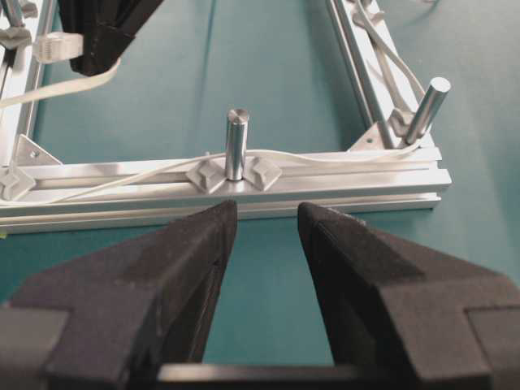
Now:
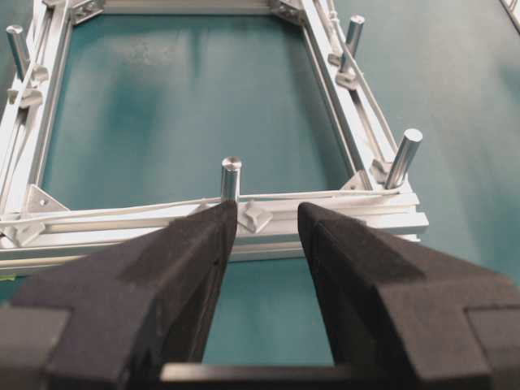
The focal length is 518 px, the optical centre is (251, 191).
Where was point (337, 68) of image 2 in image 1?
[354, 5]
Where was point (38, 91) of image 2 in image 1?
[26, 30]
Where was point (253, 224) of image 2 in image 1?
[261, 181]
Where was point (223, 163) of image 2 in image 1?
[229, 115]
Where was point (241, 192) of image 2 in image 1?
[248, 147]
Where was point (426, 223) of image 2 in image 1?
[449, 180]
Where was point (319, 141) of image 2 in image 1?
[334, 87]
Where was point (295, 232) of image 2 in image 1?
[306, 190]
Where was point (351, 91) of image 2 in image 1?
[369, 32]
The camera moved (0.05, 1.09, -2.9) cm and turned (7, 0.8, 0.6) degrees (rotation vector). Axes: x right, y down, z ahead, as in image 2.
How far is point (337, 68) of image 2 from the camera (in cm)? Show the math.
In image 1: (354, 5)
Lens distortion: small
Without the rotation = (354, 5) rotated by (-7, -0.8, -0.6) degrees = (341, 73)
Parallax in y = 73 − 68 = 5 px, too small to triangulate
Depth by eye ≈ 48.6 cm
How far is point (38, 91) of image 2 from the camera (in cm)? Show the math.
In image 1: (26, 30)
Lens distortion: small
Without the rotation = (26, 30) rotated by (-7, -0.8, -0.6) degrees = (23, 99)
Parallax in x = 23 − 38 = -15 px
Pixels from centre = 23 − 251 = -228 px
Depth = (focal length × move right − pixels from centre × move ahead) ÷ parallax = (518 × 0.05 − (-228) × (-2.9)) ÷ (-15) = (25.9 − 661.2) ÷ (-15) = -635.3 ÷ (-15) = 42.4 cm
